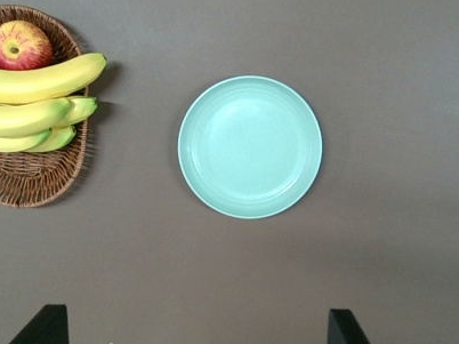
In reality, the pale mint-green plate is 20 cm wide.
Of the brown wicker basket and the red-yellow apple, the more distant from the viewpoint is the brown wicker basket.
